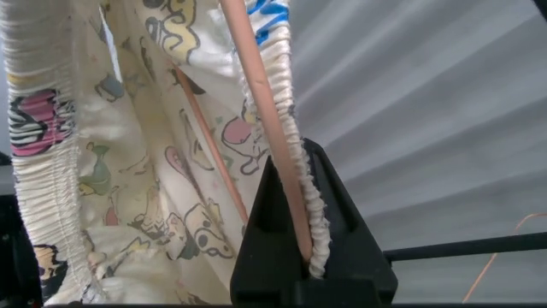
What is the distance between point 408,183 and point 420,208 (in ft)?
0.341

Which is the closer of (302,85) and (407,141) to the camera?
(407,141)

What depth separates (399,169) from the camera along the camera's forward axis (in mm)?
1105

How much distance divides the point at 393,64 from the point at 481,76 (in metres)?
0.293

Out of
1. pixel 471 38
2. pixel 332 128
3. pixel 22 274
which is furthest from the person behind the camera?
pixel 332 128

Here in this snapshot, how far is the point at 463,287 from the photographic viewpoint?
102.0cm

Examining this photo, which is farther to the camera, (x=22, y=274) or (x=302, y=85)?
(x=302, y=85)

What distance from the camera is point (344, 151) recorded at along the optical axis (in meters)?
1.292

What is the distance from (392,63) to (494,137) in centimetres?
42.7

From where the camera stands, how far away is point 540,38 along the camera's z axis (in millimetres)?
732

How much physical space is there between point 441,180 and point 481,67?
0.397 m

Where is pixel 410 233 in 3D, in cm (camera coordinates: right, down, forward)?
(57.2, 32.8, 112.6)

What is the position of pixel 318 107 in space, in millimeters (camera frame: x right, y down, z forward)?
(229, -225, 1351)

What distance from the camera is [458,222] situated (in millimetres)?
984

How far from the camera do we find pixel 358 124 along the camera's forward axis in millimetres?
1206

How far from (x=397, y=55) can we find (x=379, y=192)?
56.3 centimetres

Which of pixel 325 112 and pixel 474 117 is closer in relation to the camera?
pixel 474 117

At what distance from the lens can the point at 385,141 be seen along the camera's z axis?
1.132 metres

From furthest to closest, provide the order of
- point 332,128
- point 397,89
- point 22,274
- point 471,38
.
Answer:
1. point 332,128
2. point 397,89
3. point 471,38
4. point 22,274

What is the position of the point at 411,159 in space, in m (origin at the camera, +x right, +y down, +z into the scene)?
(0.542, 0.024, 1.063)

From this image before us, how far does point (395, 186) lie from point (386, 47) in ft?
1.809

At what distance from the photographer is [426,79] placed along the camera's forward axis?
97.9 centimetres

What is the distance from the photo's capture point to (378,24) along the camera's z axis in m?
1.062
